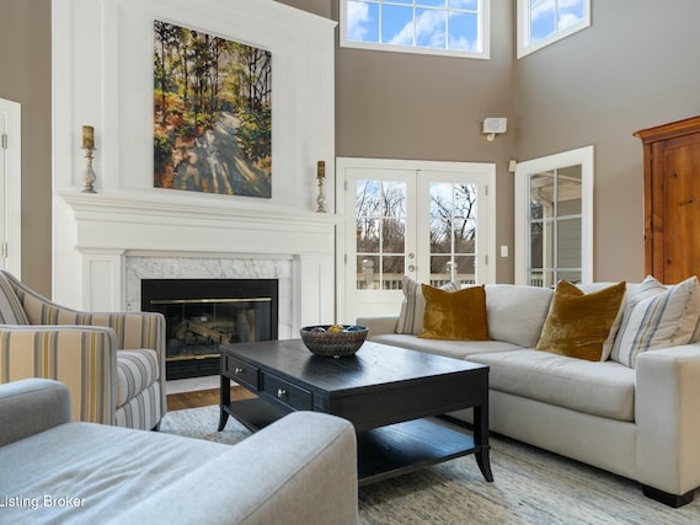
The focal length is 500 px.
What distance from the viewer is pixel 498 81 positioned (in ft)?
18.3

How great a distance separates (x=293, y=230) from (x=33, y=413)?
3.28 m

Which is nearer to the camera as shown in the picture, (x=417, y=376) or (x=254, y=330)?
(x=417, y=376)

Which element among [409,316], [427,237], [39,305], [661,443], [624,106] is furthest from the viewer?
[427,237]

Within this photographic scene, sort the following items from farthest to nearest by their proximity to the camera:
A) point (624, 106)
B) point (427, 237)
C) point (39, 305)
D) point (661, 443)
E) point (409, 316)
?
point (427, 237), point (624, 106), point (409, 316), point (39, 305), point (661, 443)

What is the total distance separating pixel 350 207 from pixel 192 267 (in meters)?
1.77

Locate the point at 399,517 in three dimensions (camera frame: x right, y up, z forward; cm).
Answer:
(17, -90, 175)

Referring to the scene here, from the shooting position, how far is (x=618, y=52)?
4.49 m

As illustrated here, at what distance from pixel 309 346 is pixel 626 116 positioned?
3755mm

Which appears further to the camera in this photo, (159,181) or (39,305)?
(159,181)

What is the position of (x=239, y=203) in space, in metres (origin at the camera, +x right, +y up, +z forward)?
(-0.96, 0.51, 4.26)

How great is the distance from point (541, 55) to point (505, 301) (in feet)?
10.8

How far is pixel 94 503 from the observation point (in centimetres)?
88

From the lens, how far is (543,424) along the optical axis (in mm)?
2277

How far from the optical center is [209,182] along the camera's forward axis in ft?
13.7

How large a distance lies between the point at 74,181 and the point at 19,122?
20.2 inches

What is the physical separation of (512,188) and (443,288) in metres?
2.58

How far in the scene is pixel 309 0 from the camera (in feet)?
15.7

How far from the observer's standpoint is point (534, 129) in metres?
5.34

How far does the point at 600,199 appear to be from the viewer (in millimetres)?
4611

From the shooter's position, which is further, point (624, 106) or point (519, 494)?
point (624, 106)

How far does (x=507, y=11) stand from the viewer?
563 cm

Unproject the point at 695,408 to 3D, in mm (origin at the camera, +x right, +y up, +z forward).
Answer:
(1267, -537, 1843)
